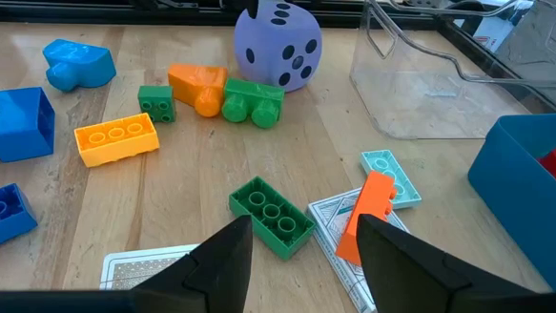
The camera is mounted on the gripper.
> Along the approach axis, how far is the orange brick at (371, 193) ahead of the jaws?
roughly 4.2 inches
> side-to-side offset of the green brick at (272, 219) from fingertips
left 0.5 inches
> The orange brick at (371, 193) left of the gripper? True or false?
false
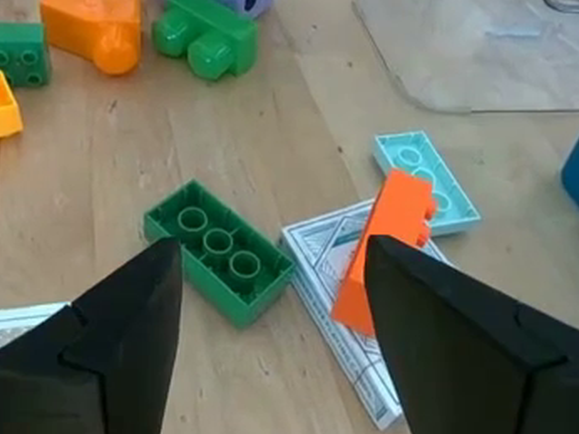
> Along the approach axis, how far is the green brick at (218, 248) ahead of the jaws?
roughly 4.7 inches
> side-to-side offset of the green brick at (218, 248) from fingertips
left 0.5 inches
